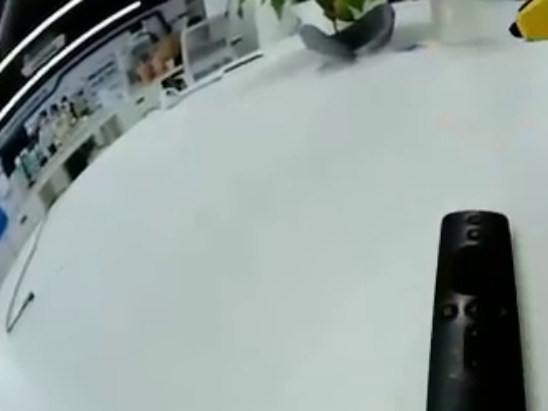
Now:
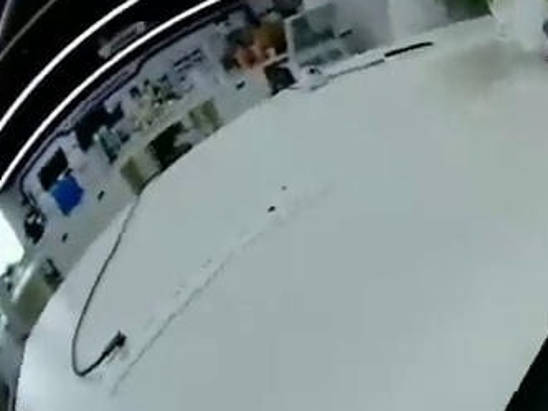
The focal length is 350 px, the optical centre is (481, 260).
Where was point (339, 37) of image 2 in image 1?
[230, 45]
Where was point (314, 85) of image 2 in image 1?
[170, 104]
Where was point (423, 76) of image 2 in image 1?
[230, 89]
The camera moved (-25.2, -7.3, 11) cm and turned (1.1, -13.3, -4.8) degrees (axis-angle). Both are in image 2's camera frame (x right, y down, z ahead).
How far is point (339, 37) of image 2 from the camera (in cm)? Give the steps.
Match in image 1: (230, 45)
Lens distortion: too large to triangulate
Depth by eye ≈ 207.5 cm
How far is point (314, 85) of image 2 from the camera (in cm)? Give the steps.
Match in image 1: (170, 104)
Lens distortion: too large to triangulate
Depth by eye ≈ 59.3 cm
